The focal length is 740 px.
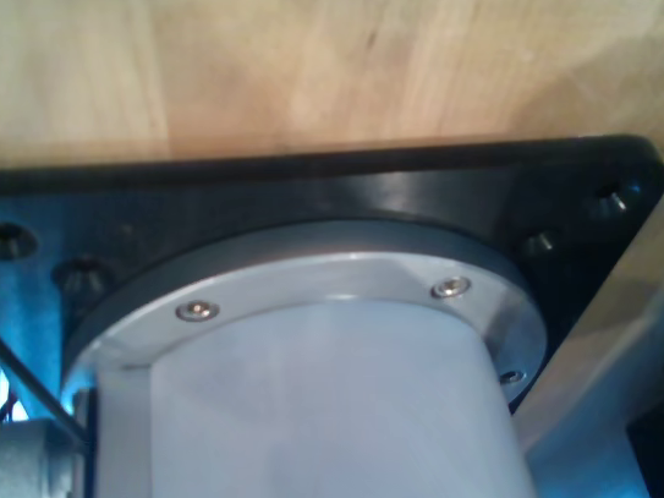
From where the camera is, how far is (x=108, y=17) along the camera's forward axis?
107mm

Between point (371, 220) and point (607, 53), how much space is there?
50mm

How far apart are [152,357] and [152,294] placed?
1.9cm

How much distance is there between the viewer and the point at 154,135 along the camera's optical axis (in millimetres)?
125

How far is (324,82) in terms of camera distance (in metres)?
0.122

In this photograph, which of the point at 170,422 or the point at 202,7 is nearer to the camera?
the point at 202,7

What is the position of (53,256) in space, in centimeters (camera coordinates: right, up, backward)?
(-5.1, -0.1, -13.7)

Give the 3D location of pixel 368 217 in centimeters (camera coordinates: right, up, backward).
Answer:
(0.7, 0.6, -14.2)

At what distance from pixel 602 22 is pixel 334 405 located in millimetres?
79

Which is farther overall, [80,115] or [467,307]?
[467,307]

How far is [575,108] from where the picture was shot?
0.137 meters

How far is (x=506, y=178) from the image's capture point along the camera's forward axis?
0.141 m

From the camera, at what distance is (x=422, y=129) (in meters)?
0.134

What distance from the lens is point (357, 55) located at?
119mm

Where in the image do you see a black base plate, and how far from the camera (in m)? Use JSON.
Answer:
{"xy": [301, 191], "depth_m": 0.133}

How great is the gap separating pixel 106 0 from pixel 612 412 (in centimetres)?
22.7

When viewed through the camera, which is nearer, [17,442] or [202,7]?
[202,7]

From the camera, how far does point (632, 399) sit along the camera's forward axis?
0.257 m
